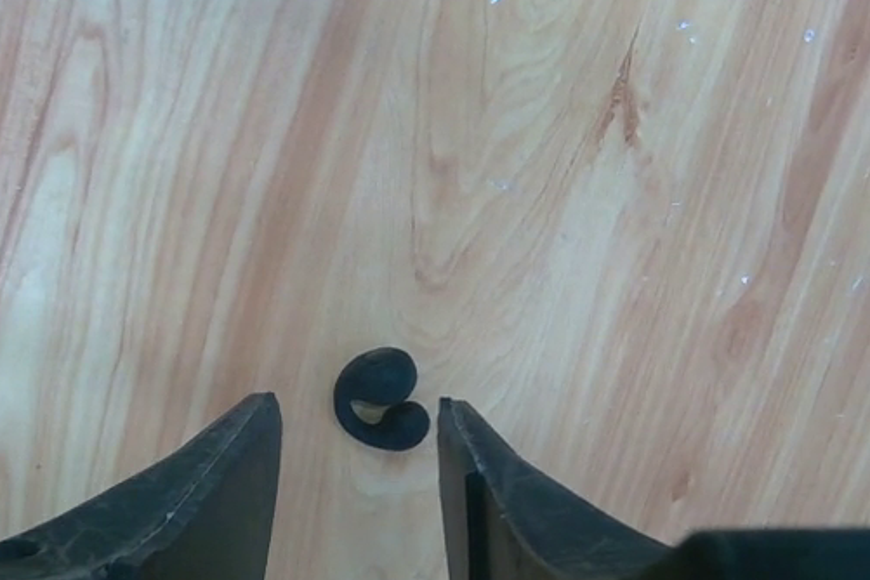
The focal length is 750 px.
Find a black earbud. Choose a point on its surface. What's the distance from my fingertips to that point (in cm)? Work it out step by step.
Where the fingertips would meet: at (356, 421), depth ≈ 14.9 cm
Black earbud: at (375, 379), depth ≈ 19.2 cm
Ahead = object depth - fingertip depth = 19.2 - 14.9 = 4.3 cm
Right of the fingertips ≈ 0.3 cm
Down from the fingertips ≈ -0.6 cm
Straight-line distance = √(ahead² + right² + down²) = √(4.3² + 0.3² + (-0.6)²) = 4.4 cm
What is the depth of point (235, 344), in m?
0.183
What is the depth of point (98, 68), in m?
0.165
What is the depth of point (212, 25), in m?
0.169
